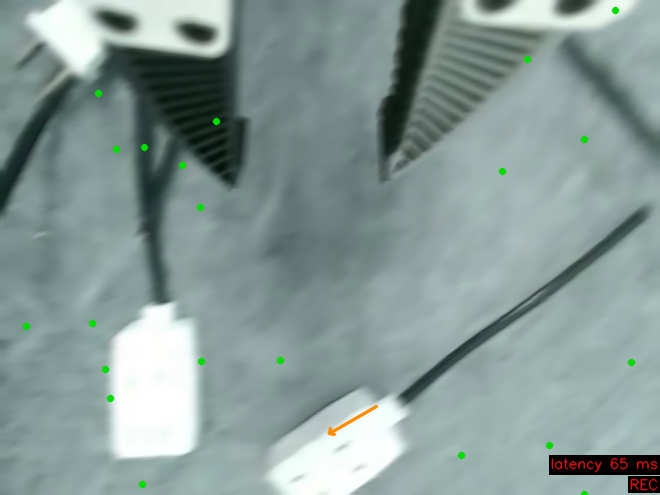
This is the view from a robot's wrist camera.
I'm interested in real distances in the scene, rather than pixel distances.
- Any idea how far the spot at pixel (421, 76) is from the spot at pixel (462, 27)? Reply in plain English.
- Measured point to point, the spot at pixel (421, 76) and the spot at pixel (462, 27) are 1.3 cm apart.
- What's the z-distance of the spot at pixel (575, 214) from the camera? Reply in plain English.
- The estimated depth of the spot at pixel (575, 214) from the camera is 18.6 cm.
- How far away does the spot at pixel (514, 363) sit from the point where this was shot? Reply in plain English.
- The spot at pixel (514, 363) has a depth from the camera of 19.4 cm.
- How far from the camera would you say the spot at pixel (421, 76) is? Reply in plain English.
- The spot at pixel (421, 76) appears at a camera distance of 8.9 cm.
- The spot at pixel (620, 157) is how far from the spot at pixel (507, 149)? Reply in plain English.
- From the spot at pixel (507, 149) to the spot at pixel (620, 157) it is 4.7 cm.
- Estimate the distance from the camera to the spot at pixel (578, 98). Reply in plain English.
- The camera is separated from the spot at pixel (578, 98) by 18.5 cm.
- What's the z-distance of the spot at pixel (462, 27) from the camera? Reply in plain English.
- The spot at pixel (462, 27) sits 7.7 cm from the camera.
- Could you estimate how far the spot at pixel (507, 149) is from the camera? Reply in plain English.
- From the look of it, the spot at pixel (507, 149) is 18.3 cm from the camera.
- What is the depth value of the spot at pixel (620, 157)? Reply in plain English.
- The camera sees the spot at pixel (620, 157) at a depth of 18.7 cm.
